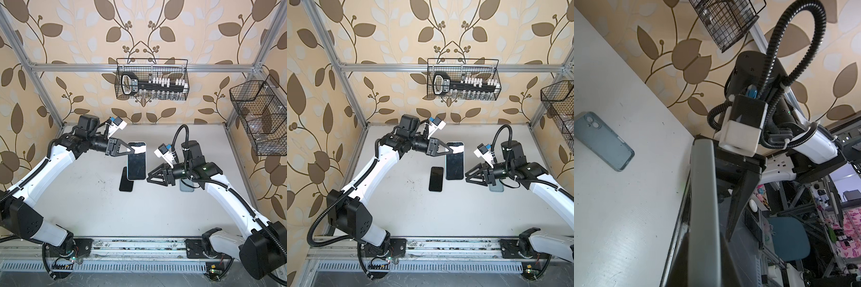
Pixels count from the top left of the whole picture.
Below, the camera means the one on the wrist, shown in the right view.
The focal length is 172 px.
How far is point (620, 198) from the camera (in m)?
0.41
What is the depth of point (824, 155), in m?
0.43
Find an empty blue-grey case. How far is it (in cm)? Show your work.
Pixel: (602, 141)
Endpoints: (591, 150), (610, 128)
Size in pixels = sqrt((610 - 591)^2 + (150 - 128)^2) = 29 px
Actual size: about 7.5 cm
Distance from the camera = focal length * actual size / size in pixels = 172 * 7.5 / 29 = 44.5 cm
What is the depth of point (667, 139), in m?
0.62
